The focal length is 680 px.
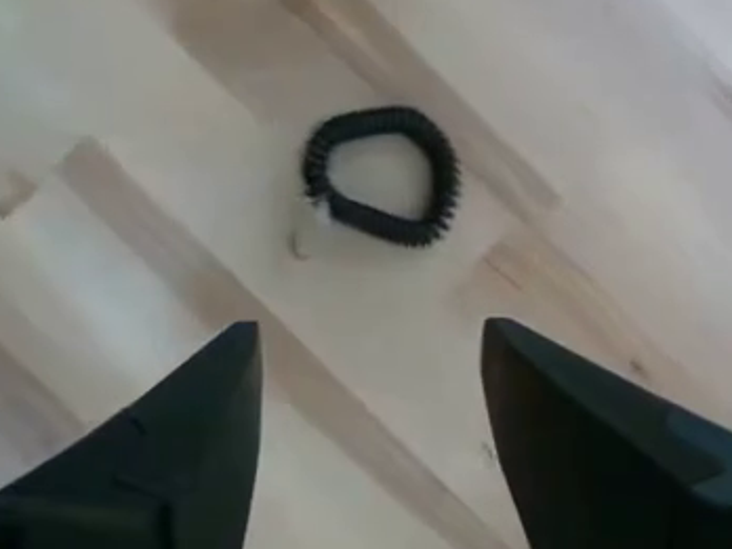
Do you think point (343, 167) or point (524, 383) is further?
point (343, 167)

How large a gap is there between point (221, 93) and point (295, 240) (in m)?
0.060

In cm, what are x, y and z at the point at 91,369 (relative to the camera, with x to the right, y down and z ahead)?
(-10.1, 3.5, 24.8)

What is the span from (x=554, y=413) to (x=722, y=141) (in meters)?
0.220

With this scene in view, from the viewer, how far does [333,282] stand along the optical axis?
0.835 feet

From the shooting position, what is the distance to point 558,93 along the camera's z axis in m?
0.258

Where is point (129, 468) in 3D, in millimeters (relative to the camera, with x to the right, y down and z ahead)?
(-21, 17, 61)

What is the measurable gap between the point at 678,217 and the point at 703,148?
28 mm

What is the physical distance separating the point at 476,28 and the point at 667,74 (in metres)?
0.074

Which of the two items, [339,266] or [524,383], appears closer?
[524,383]

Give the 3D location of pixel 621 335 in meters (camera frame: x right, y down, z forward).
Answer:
(0.095, 0.023, 0.265)

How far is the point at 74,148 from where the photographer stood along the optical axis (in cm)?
23.8

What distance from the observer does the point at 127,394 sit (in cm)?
25.0

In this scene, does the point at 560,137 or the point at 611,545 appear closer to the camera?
the point at 611,545

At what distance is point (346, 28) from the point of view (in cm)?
25.0

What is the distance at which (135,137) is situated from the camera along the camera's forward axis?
241 millimetres

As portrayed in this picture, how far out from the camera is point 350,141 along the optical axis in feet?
0.809

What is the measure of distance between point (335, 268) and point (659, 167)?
12.7cm

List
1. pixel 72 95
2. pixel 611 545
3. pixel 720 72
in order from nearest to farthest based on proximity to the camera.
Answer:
pixel 611 545
pixel 72 95
pixel 720 72

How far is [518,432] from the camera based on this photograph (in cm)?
9.5

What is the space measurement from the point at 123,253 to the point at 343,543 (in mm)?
135

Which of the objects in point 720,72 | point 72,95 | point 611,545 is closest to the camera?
point 611,545

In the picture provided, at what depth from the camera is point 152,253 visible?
0.812 ft
